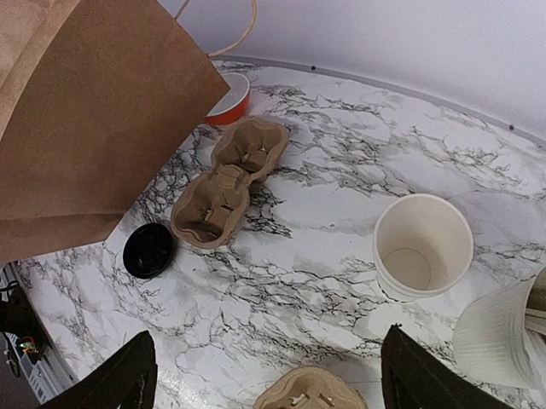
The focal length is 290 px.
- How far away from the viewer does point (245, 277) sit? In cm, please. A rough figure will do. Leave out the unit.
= 38
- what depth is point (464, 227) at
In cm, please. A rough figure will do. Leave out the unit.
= 21
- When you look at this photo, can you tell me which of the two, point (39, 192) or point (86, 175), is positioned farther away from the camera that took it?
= point (86, 175)
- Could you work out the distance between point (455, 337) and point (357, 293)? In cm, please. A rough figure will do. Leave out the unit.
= 13
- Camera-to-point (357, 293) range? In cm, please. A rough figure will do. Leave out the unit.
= 33
